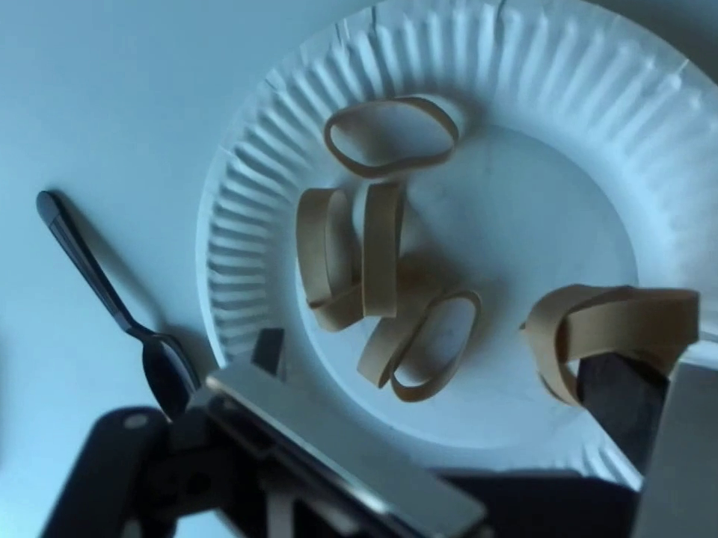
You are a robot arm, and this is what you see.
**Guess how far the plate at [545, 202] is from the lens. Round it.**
0.21 m

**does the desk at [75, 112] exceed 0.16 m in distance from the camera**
Yep

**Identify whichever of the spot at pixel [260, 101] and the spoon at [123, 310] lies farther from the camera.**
The spoon at [123, 310]

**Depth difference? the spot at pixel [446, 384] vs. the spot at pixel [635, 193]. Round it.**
0.03 m

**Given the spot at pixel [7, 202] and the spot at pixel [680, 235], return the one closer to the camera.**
The spot at pixel [680, 235]

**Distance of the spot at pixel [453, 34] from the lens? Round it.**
0.20 m

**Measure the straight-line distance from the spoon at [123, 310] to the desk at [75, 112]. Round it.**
0.11 m

